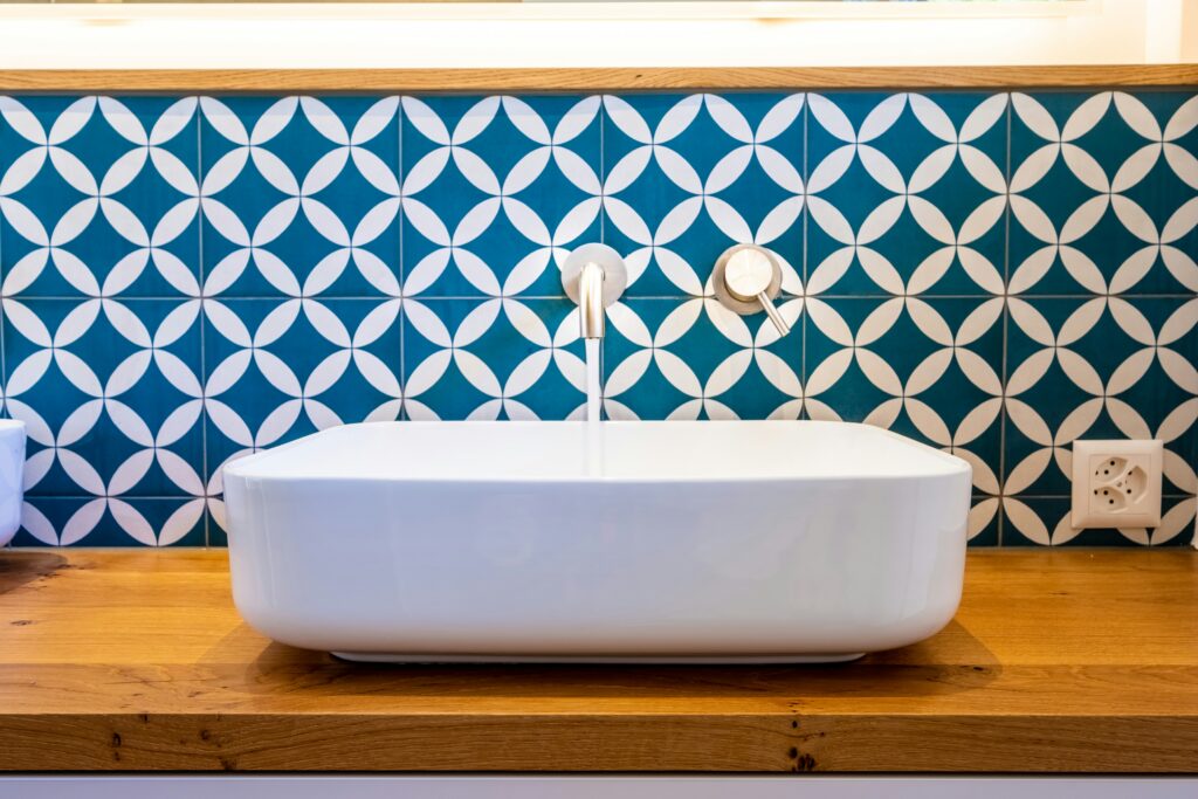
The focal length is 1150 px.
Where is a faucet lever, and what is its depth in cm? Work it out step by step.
Pixel: (750, 282)
Opposite edges: (729, 249), (785, 335)
Span in pixels = √((785 - 729)² + (335 - 249)²) = 103 px
Actual span ≈ 9.9 cm
Depth = focal length · actual span / span in pixels = 1150 · 9.9 / 103 = 110.5 cm
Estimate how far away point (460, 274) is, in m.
1.15
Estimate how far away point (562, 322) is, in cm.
114.9
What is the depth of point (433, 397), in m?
1.15
